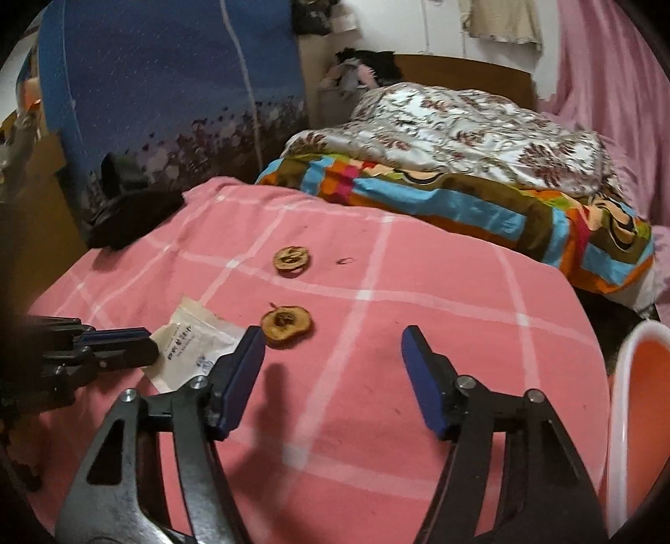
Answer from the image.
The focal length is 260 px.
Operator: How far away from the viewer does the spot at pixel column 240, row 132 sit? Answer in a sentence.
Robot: It's 103.8cm away.
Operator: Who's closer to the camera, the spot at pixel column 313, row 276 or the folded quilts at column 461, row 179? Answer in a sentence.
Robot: It looks like the spot at pixel column 313, row 276 is nearer.
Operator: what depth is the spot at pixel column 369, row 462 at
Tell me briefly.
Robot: Around 8.2cm.
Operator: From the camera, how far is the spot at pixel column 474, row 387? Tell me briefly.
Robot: Estimated at 6.9cm.
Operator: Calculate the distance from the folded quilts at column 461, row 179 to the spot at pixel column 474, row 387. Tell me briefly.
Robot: roughly 51.0cm
